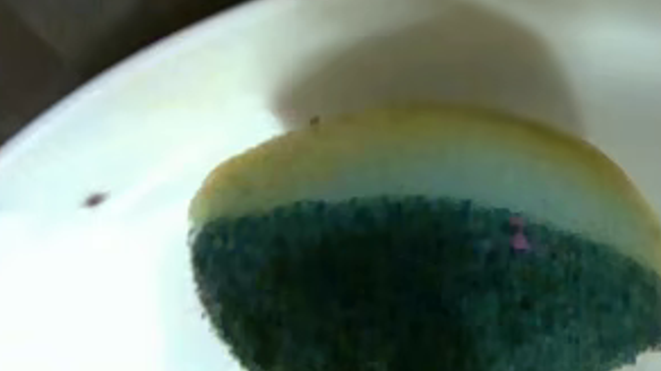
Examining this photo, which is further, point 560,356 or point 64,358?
point 64,358

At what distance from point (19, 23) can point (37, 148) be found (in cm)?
2.5

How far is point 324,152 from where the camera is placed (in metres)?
0.073

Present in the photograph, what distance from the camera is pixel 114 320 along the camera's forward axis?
93mm

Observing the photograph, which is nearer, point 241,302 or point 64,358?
point 241,302

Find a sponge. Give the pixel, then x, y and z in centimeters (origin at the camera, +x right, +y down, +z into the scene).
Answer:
(435,290), at (1.0, 1.0, 6.8)

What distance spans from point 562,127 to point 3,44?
7.0cm

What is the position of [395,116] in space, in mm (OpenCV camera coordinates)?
(7, -7, 76)

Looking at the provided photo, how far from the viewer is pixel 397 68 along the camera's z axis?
78 mm

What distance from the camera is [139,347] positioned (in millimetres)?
95

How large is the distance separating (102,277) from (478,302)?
0.150 ft

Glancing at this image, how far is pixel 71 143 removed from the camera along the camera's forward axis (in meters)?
0.080

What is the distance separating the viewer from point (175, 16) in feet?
0.325

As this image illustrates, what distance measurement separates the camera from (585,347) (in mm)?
71

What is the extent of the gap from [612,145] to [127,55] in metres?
0.063

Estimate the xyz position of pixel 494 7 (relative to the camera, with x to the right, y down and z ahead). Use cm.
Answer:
(1.7, -1.9, 7.5)

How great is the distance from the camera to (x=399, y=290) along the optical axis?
6.8 cm
